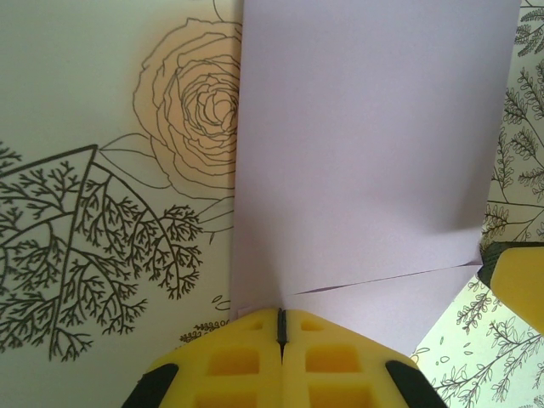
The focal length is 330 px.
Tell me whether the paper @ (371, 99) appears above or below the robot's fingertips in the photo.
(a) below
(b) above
b
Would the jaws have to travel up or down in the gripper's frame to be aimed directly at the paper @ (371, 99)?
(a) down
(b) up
b
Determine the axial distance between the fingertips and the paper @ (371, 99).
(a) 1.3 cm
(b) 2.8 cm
b
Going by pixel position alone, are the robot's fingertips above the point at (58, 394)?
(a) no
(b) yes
b
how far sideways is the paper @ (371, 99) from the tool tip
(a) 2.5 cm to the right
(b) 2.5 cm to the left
a
